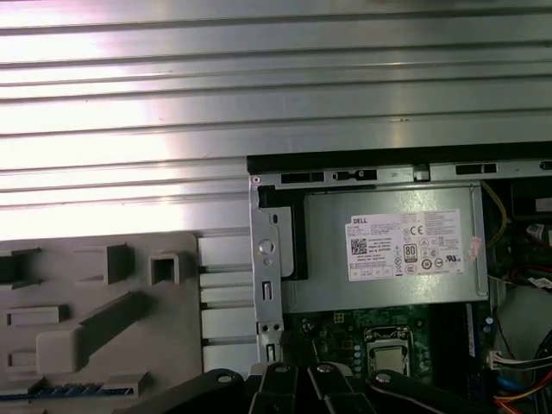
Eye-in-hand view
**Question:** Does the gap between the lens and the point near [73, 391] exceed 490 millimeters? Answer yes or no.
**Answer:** No

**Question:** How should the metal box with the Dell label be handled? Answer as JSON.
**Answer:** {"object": "metal box with the Dell label", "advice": "Make sure the power is disconnected, hold it by its metal sides, keep clear of the nearby wires and circuit board, and do not open its casing."}

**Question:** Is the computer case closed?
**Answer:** No, the case is open and its inside parts are visible.

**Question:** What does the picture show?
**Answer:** An open Dell desktop computer with its power supply, green circuit board and wires exposed sits on a ridged metal surface, next to a grey plastic fixture and with black gripper fingers at the bottom edge.

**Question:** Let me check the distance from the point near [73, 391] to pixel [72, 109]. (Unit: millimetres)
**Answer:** roughly 302 millimeters

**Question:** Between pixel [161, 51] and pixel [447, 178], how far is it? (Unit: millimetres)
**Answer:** Straight line: 332 millimeters.

